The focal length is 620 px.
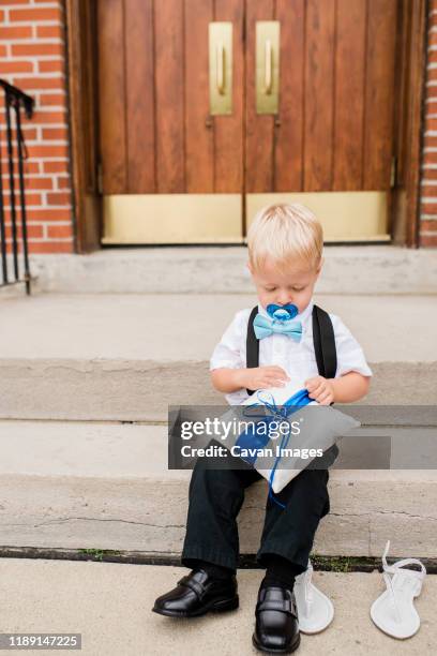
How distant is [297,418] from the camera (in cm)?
150

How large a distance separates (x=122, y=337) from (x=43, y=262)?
50.3 inches

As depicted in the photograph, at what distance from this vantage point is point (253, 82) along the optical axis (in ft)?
11.6

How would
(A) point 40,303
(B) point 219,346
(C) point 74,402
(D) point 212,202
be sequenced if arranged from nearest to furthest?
(B) point 219,346 < (C) point 74,402 < (A) point 40,303 < (D) point 212,202

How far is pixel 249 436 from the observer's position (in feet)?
4.96

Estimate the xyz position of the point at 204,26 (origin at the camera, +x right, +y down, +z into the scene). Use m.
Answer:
(-0.08, -1.69, 3.50)

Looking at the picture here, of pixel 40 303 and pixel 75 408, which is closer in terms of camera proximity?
pixel 75 408

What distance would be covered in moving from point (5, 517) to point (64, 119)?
2.27m

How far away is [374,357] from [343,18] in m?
2.30

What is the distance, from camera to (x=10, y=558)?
1663 mm

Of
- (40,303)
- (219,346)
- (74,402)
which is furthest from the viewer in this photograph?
(40,303)

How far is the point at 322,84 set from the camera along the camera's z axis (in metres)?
3.52

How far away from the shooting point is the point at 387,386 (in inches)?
79.4

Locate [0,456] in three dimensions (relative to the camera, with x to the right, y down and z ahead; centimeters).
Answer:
(-64, 37, 182)

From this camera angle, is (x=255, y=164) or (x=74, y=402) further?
(x=255, y=164)

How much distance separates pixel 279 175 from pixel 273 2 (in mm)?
934

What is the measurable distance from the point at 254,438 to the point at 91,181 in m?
2.47

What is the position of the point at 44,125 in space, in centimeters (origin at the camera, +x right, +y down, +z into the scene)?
(-92, -107, 330)

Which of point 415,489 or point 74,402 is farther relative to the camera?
point 74,402

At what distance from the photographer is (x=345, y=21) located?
3451 mm

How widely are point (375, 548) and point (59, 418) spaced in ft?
3.57

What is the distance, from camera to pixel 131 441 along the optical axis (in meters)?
1.91

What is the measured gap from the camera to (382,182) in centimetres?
359
